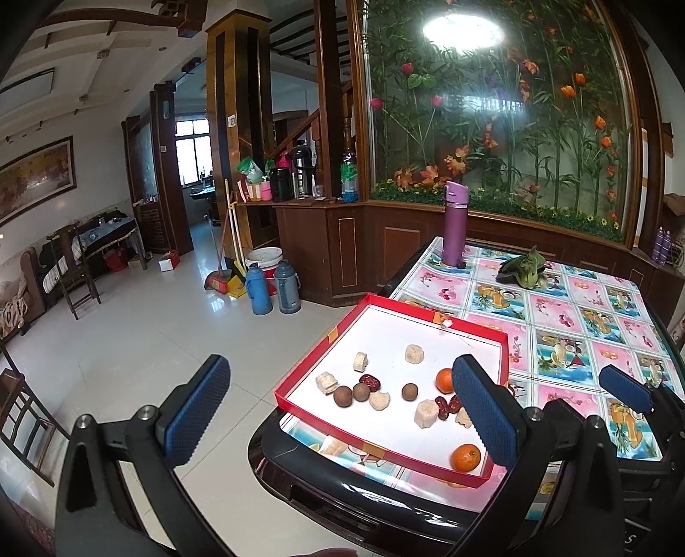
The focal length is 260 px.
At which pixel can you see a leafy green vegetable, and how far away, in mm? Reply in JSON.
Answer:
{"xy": [523, 269], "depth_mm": 488}

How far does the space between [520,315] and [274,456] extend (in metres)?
0.482

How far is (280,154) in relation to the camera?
6.135 ft

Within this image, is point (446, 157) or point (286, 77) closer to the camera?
point (446, 157)

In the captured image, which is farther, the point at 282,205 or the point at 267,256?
the point at 267,256

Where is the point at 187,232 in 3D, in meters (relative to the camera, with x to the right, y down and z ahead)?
(-2.030, -0.667, 3.059)

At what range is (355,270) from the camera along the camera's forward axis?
1.741 metres

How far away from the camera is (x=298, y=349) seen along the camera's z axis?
1443mm

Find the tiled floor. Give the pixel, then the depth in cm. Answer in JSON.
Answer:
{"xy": [150, 343], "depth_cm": 147.0}

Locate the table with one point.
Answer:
(578,313)

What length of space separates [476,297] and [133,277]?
3486 mm

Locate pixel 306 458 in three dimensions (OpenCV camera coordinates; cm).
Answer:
(-3.5, 18.3, 22.9)

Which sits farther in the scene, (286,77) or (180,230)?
(286,77)

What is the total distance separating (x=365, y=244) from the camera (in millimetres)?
1658

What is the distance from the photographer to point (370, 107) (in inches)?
51.00

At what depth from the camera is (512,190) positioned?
1.157 metres

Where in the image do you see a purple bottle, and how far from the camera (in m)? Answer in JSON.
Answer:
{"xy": [455, 223], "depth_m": 0.594}

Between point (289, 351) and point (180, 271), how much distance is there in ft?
6.258

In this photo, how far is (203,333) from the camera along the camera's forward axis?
5.178ft

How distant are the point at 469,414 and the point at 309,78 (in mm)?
4954

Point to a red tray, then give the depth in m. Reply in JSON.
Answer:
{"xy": [388, 302], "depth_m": 0.448}

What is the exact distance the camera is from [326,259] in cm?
165.9
